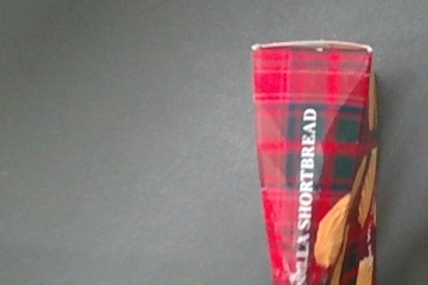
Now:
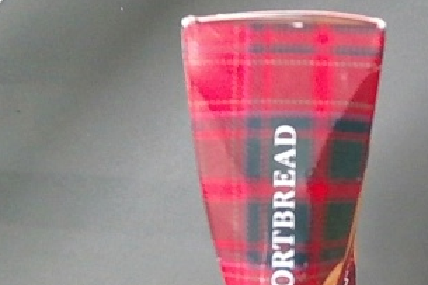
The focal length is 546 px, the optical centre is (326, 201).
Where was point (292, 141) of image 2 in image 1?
moved
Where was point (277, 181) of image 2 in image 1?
moved
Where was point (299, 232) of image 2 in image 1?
moved
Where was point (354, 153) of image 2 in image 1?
moved
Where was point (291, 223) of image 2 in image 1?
moved
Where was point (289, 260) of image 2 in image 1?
moved
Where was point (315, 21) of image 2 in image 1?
moved
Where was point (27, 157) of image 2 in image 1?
out of view
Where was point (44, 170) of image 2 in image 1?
out of view
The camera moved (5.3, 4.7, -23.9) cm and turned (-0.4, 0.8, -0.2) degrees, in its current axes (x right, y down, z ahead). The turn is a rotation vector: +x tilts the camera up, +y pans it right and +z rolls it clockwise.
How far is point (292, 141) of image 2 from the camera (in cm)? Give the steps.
Match in image 1: it moved, so can't triangulate
Depth by eye ≈ 11.1 cm
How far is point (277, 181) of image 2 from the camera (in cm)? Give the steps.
Match in image 1: it moved, so can't triangulate
Depth by eye ≈ 11.3 cm
